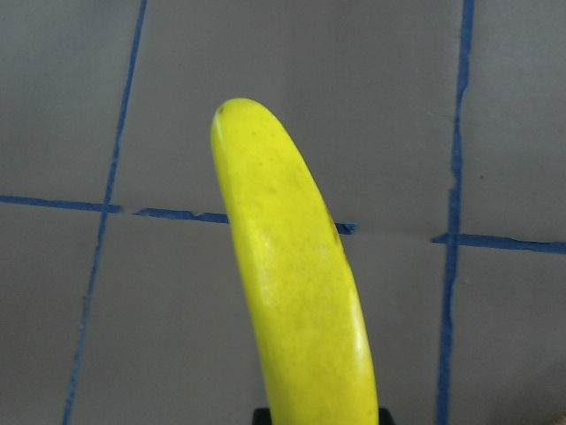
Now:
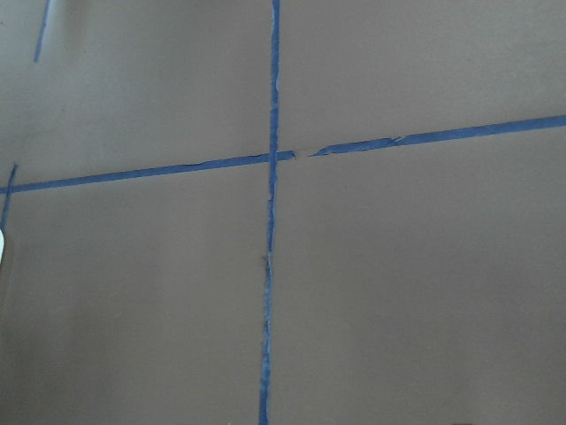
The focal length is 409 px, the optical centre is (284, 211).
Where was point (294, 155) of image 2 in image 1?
[121, 210]
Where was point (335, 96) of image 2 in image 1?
[161, 162]
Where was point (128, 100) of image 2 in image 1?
[9, 127]
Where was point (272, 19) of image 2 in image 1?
[129, 75]
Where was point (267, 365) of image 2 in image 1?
[71, 386]
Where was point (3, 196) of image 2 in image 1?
out of view
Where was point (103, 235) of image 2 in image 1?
out of view
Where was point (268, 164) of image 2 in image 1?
[101, 214]
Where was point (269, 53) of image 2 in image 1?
[120, 108]
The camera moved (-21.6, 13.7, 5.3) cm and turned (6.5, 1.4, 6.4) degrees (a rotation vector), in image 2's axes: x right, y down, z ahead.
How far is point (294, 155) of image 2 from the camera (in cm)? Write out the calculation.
Same point in image 1: (121, 210)
Lens distortion: small
Corrected for the turn = (121, 210) rotated by (-6.5, -1.4, -6.4) degrees = (111, 276)
Parallax in x = 111 - 294 = -183 px
Pixels from centre = 111 - 284 = -173 px
Depth = (focal length * move right - pixels from centre * move ahead) / parallax = (409 * (-21.6) - (-173) * 5.3) / (-183) = (-8834.4 - (-916.9)) / (-183) = -7917.5 / (-183) = 43.3 cm
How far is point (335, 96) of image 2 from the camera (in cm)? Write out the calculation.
Same point in image 1: (161, 162)
Lens distortion: small
Corrected for the turn = (161, 162) rotated by (-6.5, -1.4, -6.4) degrees = (149, 223)
Parallax in x = 149 - 335 = -186 px
Pixels from centre = 149 - 284 = -135 px
Depth = (focal length * move right - pixels from centre * move ahead) / parallax = (409 * (-21.6) - (-135) * 5.3) / (-186) = (-8834.4 - (-715.5)) / (-186) = -8118.9 / (-186) = 43.6 cm
